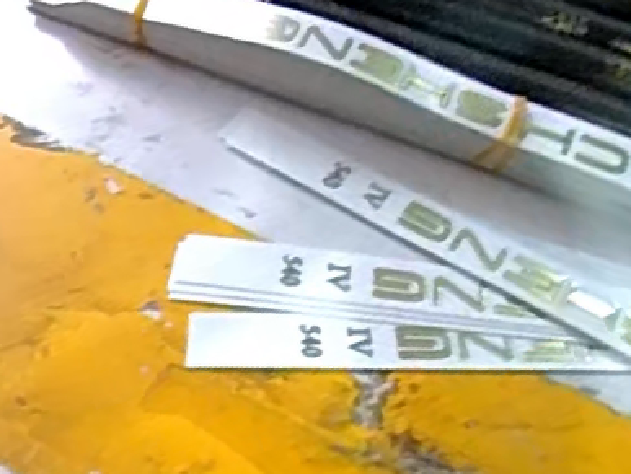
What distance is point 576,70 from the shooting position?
1.144ft

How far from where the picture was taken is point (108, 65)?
1.172 feet

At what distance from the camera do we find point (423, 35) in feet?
1.160

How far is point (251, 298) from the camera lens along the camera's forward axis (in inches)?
11.84

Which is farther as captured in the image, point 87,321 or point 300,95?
point 300,95

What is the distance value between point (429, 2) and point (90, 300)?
0.174 metres

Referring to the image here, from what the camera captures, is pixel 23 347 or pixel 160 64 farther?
pixel 160 64

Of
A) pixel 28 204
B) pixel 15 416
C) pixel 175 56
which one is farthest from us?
pixel 175 56

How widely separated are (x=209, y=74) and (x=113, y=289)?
0.099m

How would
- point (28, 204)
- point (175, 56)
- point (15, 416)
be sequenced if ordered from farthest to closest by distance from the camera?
1. point (175, 56)
2. point (28, 204)
3. point (15, 416)

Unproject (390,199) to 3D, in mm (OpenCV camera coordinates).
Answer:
(26, -13, 327)

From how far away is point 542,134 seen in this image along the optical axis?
32.7 cm

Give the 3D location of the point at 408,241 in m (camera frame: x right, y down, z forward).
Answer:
(0.031, 0.002, 0.319)

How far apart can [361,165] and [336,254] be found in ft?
0.129

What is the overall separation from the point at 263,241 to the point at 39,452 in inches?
3.87

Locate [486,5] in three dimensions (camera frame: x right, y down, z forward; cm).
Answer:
(6.6, -9.0, 36.5)

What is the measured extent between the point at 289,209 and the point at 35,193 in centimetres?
8.8

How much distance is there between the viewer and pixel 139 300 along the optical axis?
0.297 meters

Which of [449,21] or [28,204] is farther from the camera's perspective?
[449,21]

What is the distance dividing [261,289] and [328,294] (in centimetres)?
2.2

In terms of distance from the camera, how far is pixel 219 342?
0.290 meters

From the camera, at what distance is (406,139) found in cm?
33.9

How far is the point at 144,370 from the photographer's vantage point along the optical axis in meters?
0.282
